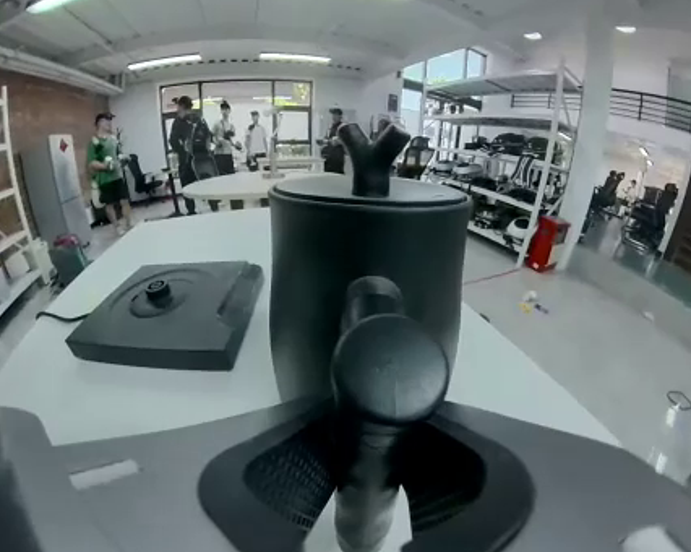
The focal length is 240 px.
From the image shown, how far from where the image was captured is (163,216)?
357.1cm

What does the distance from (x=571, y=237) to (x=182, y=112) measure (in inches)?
182.82

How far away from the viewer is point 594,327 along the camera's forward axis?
124.1 cm

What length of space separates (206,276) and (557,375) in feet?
5.151

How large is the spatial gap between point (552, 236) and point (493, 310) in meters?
1.092

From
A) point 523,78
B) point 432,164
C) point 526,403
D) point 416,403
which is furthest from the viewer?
point 432,164

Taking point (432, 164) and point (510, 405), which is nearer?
point (510, 405)

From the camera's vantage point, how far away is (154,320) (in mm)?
215

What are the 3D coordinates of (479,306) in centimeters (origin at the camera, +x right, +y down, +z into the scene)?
(91.8, 21.2, 153.1)

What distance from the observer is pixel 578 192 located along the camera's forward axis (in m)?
1.680

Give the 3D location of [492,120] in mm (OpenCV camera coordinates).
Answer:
(1578, -1716, 2122)

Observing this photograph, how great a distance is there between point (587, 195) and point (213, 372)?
9.614ft

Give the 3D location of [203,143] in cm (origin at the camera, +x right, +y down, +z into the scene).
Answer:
(-180.6, -162.9, 265.3)

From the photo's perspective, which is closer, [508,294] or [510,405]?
[510,405]

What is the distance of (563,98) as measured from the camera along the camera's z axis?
4.282ft

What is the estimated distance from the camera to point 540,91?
173.1 cm

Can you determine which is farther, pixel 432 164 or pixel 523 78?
pixel 432 164

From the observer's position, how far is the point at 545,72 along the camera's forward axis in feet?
4.288

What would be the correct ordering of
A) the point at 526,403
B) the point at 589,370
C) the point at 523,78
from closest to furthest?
the point at 526,403, the point at 589,370, the point at 523,78

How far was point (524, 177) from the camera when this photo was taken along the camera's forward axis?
177.7 centimetres

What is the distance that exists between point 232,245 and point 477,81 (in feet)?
9.994

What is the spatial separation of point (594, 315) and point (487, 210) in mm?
1557

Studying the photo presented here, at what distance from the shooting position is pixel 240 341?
224 mm
